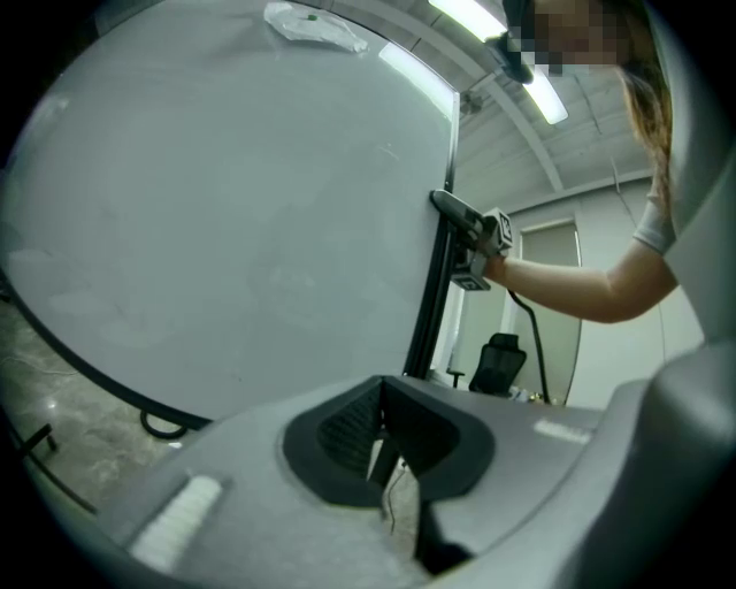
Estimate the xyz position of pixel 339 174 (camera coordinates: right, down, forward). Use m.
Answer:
(-0.035, -0.126, 0.161)

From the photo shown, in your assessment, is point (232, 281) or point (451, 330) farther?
point (451, 330)

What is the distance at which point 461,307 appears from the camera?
225.4 cm

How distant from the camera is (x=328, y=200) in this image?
0.155 m

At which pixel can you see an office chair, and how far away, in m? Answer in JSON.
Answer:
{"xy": [497, 361], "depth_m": 1.364}

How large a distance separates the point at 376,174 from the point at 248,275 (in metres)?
0.181

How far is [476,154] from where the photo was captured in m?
1.307

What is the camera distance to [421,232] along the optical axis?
0.228 meters

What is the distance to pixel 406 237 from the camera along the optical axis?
0.703 ft

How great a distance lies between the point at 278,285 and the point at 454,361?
2488 millimetres

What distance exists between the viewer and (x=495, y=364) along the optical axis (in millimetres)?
1370

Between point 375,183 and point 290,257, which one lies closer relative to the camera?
point 290,257

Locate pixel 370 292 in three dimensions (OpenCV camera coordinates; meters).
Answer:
(-0.002, 0.000, 0.183)

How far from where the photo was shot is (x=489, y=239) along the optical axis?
26.4 centimetres

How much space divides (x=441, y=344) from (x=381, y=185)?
2406 millimetres

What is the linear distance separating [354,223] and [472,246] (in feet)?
0.742

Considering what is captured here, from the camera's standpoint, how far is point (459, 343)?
214.9 cm

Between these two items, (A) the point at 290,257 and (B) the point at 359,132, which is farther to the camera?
(B) the point at 359,132
